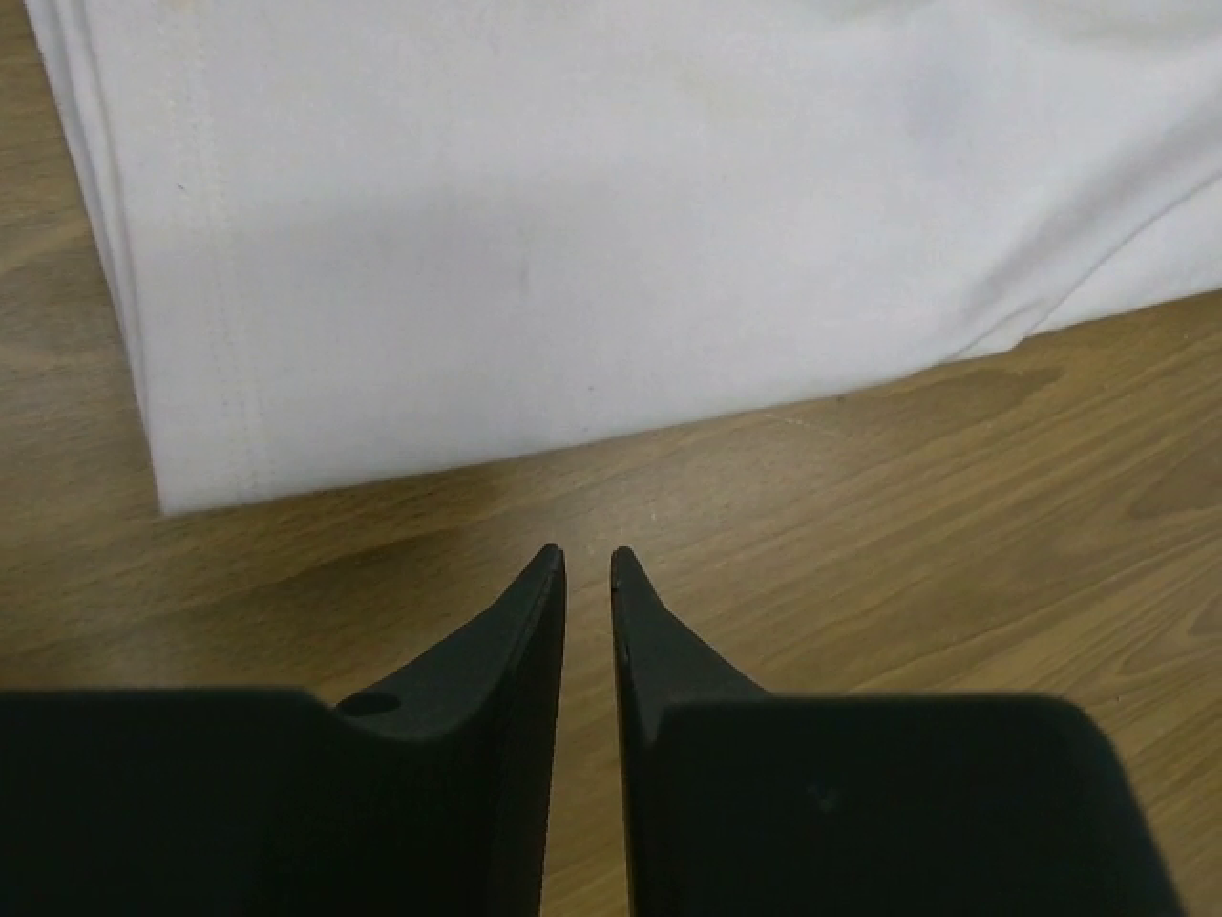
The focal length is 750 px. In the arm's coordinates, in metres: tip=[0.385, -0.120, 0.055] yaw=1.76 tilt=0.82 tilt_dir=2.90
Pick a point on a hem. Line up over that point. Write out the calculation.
Hem: pixel (207, 325)
Going straight down, the gripper lands at: (527, 524)
Gap right in the picture ≈ -0.066 m
Gap up in the picture ≈ 0.047 m
Picture right, in the arm's axes = (cos(yaw), sin(yaw)) = (cos(1.76), sin(1.76)) = (-0.188, 0.982)
Picture up, in the arm's axes = (-sin(yaw), cos(yaw)) = (-0.982, -0.188)
Move = gap right × picture right + gap up × picture up = -0.066 × (-0.188, 0.982) + 0.047 × (-0.982, -0.188) = (-0.034, -0.074) m
New position = tip + move = (0.385, -0.120) + (-0.034, -0.074) = (0.351, -0.194) m
Distance to move = √((-0.034)² + (-0.074)²) = 0.081 m
Lined up already (within 0.02 m)? 0.081 ≥ 0.02, so no
